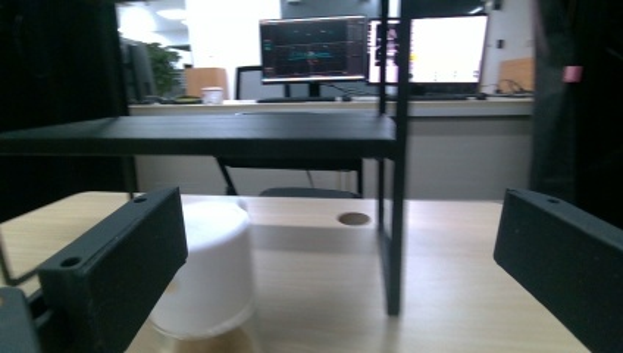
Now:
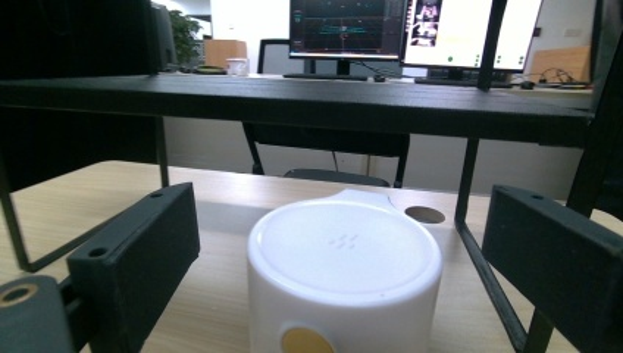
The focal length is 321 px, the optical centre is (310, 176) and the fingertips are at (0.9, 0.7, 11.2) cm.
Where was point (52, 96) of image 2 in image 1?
[32, 142]
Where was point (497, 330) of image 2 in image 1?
[377, 299]
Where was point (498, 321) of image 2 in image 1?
[380, 293]
